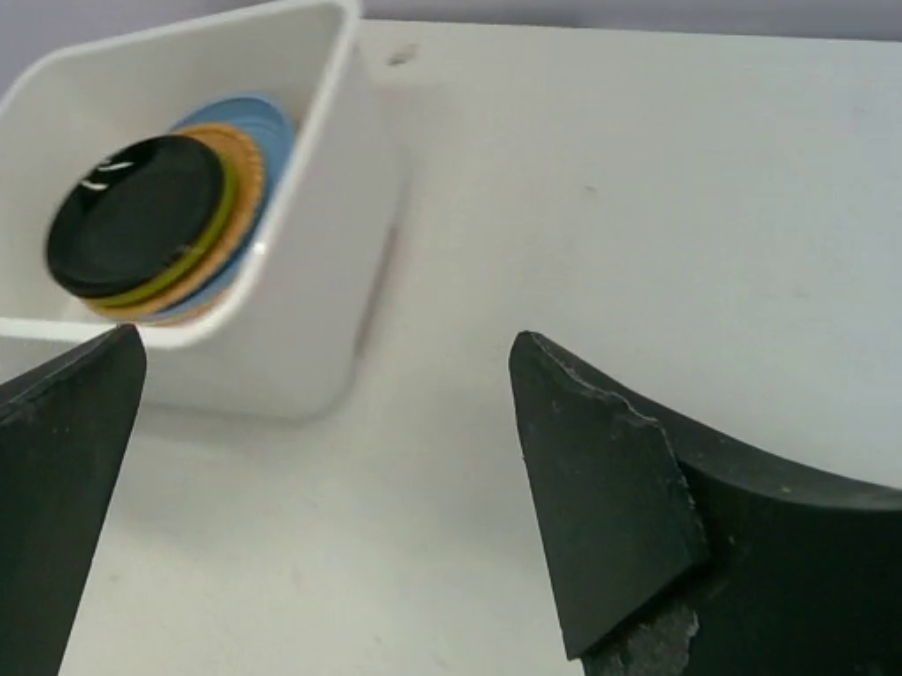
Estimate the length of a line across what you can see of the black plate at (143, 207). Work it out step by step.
Physical span ≈ 14.6 cm
Edges: (64, 286), (205, 144)
Apparent span = √((205 − 64)² + (286 − 144)²) = 200 px
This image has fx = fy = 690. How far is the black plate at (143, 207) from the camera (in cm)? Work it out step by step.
Distance from the camera = focal length × physical span ÷ apparent span = 690 × 14.6 ÷ 200 = 50.4 cm
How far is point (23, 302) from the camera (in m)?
0.602
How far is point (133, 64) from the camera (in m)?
0.576
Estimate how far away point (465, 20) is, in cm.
67.1
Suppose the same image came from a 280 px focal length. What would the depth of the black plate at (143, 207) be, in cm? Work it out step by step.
Distance from the camera = focal length × physical span ÷ apparent span = 280 × 14.6 ÷ 200 = 20.4 cm
